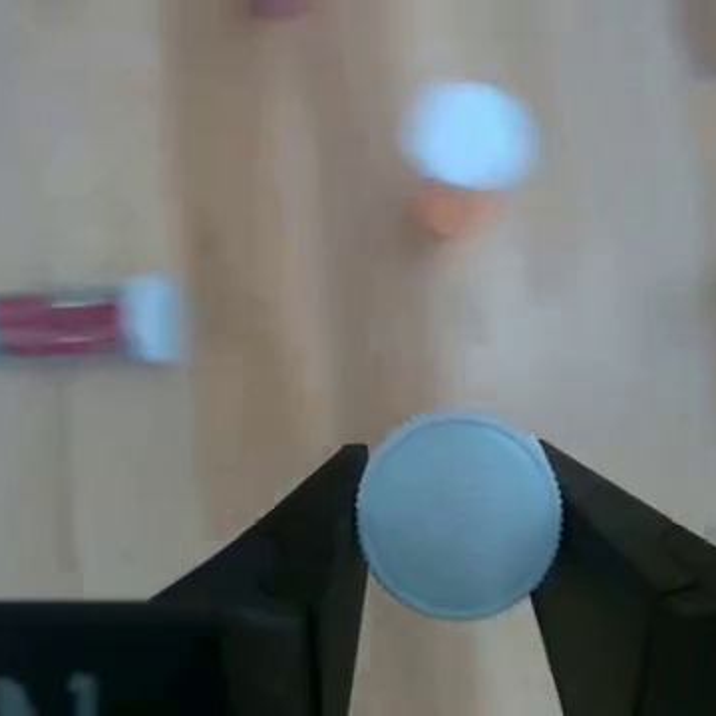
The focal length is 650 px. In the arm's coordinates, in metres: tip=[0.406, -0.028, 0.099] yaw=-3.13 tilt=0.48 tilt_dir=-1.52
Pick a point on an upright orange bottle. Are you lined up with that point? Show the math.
Upright orange bottle: at (468, 144)
Going straight down, the gripper lands at: (439, 470)
Gap right in the image ≈ 0.010 m
Gap up in the image ≈ 0.075 m
Image right, in the arm's axes = (cos(yaw), sin(yaw)) = (cos(-3.13), sin(-3.13)) = (-1.000, -0.012)
Image up, in the arm's axes = (-sin(yaw), cos(yaw)) = (0.012, -1.000)
Move = gap right · image right + gap up · image up = 0.010 · (-1.000, -0.012) + 0.075 · (0.012, -1.000) = (-0.009, -0.075) m
Goal = tip + move = (0.406, -0.028) + (-0.009, -0.075) = (0.397, -0.103) m
Length of the move = √((-0.009)² + (-0.075)²) = 0.076 m
Lined up (within 0.02 m)? 0.076 ≥ 0.02, so no
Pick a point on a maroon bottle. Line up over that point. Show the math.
Maroon bottle: at (62, 323)
Going straight down, the gripper lands at: (439, 470)
Gap right in the image ≈ -0.111 m
Gap up in the image ≈ 0.041 m
Image right, in the arm's axes = (cos(yaw), sin(yaw)) = (cos(-3.13), sin(-3.13)) = (-1.000, -0.012)
Image up, in the arm's axes = (-sin(yaw), cos(yaw)) = (0.012, -1.000)
Move = gap right · image right + gap up · image up = -0.111 · (-1.000, -0.012) + 0.041 · (0.012, -1.000) = (0.111, -0.040) m
Goal = tip + move = (0.406, -0.028) + (0.111, -0.040) = (0.517, -0.068) m
Length of the move = √(0.111² + (-0.040)²) = 0.118 m
Already lined up (within 0.02 m)? 0.118 ≥ 0.02, so no
